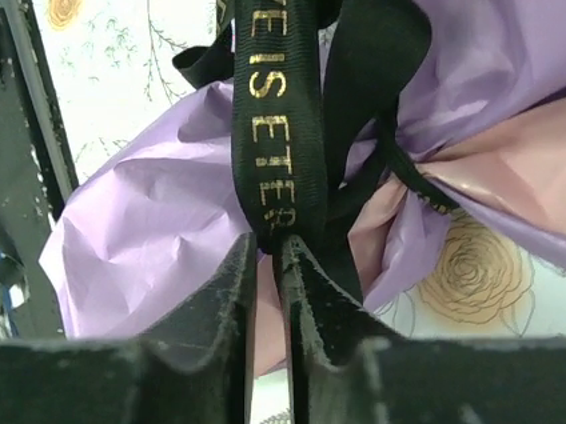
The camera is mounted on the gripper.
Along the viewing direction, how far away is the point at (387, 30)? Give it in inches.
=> 4.5 in
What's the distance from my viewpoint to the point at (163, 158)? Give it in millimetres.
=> 153 mm
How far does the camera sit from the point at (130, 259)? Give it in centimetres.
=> 17.5 cm
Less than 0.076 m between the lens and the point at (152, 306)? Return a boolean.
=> false
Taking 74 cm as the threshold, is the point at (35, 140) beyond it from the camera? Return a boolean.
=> false
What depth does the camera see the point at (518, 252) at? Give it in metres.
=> 0.177 m
